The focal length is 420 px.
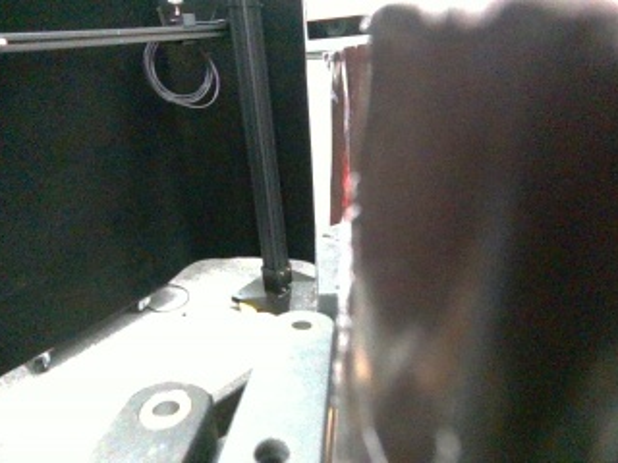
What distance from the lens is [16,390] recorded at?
1407 millimetres

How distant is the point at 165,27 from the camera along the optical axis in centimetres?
126.5

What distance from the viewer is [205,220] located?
1.756 meters

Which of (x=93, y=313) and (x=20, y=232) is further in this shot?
(x=93, y=313)

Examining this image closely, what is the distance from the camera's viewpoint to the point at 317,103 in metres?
1.677

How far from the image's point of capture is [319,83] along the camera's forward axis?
1.644 metres

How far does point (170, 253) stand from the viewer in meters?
1.670

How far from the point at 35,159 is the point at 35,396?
30.36 inches

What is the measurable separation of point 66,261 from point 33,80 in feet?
1.778

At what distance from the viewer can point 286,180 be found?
63.44 inches

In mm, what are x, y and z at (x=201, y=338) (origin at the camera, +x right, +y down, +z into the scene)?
(-395, 397, 1563)

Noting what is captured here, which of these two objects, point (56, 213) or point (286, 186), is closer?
point (56, 213)

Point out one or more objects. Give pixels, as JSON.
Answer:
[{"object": "magazine", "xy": [535, 240]}]

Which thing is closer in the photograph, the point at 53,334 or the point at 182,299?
the point at 53,334

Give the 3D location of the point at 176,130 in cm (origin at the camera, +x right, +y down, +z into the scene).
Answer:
(-47.3, -36.4, 151.8)

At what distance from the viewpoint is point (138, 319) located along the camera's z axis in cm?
171.4

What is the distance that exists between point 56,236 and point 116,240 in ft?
0.658

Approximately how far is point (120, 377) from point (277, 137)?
0.991 m
